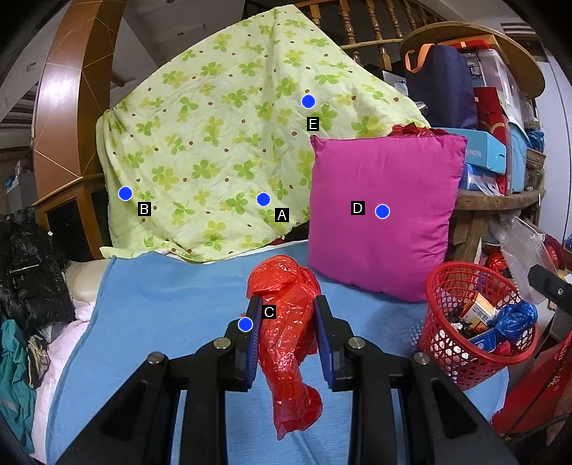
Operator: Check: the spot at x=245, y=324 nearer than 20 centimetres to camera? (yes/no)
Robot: Yes.
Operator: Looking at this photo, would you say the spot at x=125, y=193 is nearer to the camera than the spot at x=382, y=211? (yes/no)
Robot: No.
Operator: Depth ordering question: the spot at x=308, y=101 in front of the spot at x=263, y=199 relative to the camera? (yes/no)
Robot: Yes.
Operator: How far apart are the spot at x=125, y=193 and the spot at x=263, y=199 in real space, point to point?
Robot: About 70.0 centimetres.
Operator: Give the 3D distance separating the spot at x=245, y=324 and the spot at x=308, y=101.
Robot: About 80.7 centimetres.
